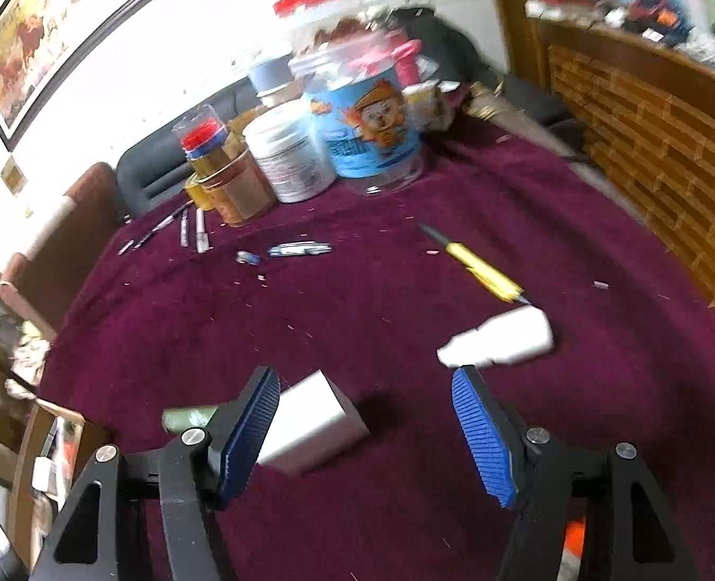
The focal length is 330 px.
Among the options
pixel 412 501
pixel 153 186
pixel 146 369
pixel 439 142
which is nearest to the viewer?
pixel 412 501

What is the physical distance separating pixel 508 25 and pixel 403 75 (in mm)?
1148

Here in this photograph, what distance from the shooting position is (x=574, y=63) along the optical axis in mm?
640

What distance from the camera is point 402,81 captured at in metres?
0.36

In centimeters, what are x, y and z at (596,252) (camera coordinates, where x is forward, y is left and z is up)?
(17.6, -16.2, 2.5)

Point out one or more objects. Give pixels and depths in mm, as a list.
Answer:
- slim yellow-and-black pen (479, 270): 221 mm

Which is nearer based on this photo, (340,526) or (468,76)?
(340,526)

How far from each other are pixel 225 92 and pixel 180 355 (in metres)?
1.34

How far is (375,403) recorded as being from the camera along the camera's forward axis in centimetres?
19.2

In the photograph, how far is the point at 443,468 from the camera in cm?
15.3

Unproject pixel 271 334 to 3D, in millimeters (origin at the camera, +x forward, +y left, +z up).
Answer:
(259, 71, -36)

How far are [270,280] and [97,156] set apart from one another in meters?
1.93

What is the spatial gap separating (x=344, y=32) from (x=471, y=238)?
0.22m

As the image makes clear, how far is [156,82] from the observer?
3.771 feet

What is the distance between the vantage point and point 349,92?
0.811 feet

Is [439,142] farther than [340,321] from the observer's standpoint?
Yes

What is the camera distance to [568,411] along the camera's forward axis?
0.475 ft

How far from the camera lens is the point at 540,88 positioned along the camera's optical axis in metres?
0.83
